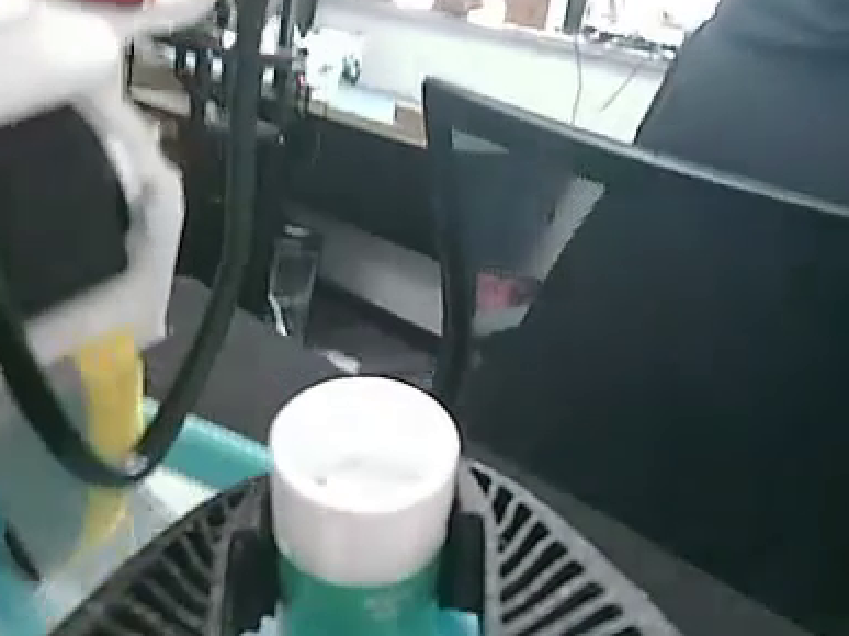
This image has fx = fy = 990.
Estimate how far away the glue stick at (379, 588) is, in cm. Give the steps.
Physical size ≈ 1.9 cm
Edge pixels: (281, 588), (435, 588)
Size in pixels = 435 - 281 = 154 px
Depth = focal length * physical size / size in pixels = 990 * 1.9 / 154 = 12.2 cm
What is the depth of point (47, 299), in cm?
12.5
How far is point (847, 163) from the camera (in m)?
0.71
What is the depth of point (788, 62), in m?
0.76
